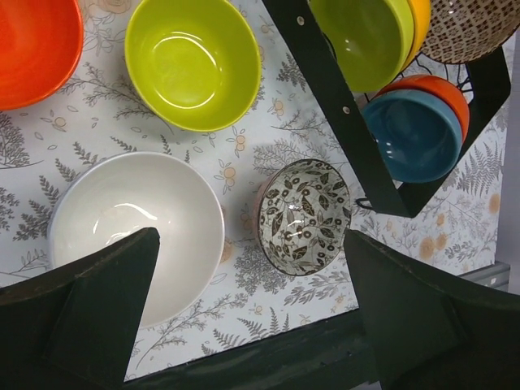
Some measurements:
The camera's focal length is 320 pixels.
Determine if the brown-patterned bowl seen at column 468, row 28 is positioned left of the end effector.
No
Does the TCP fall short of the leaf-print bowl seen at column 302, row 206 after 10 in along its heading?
No
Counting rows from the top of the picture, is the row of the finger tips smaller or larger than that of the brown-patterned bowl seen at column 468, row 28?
The row number is larger for the finger tips.
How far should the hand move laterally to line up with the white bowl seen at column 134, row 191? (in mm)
Approximately 93 mm left.
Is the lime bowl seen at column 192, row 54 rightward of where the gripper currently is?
No
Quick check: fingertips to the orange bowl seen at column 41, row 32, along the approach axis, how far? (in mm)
Approximately 144 mm.
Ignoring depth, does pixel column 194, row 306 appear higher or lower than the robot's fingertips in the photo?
Pixel column 194, row 306 is lower in the photo.
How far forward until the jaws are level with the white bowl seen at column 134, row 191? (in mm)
Around 83 mm forward.
